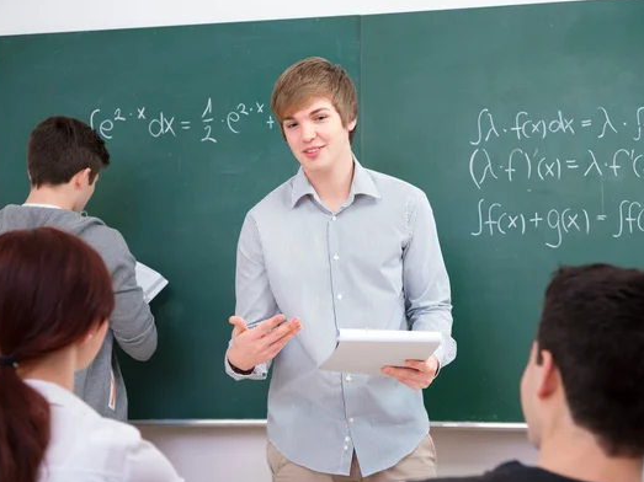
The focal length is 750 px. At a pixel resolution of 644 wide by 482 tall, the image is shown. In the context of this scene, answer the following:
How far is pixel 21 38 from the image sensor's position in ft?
10.5

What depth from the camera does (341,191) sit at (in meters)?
2.42

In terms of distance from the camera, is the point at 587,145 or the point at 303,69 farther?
the point at 587,145

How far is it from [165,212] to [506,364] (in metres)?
1.48

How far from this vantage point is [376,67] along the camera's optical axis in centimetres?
295

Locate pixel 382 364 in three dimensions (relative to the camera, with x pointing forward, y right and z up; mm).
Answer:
(2047, 165, -339)

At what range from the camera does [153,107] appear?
3.10m

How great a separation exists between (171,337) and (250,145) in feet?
2.75

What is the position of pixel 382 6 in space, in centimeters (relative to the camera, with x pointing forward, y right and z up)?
(303, 24, 95)

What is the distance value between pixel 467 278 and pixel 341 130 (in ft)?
2.79

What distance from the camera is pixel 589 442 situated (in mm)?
1179

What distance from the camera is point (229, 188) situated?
9.91 feet

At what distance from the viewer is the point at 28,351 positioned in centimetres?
130

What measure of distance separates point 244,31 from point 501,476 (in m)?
2.35

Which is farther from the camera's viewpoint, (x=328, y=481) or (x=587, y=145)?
(x=587, y=145)

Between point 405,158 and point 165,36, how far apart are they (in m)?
1.13

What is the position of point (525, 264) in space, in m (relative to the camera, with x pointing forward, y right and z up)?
(2.83, 0.77, -0.09)

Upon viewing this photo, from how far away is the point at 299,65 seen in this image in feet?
7.78

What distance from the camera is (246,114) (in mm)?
3036

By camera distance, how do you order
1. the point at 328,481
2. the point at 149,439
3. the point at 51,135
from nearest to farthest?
1. the point at 328,481
2. the point at 51,135
3. the point at 149,439

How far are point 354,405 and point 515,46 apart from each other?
154 cm

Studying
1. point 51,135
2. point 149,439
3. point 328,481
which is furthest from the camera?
point 149,439
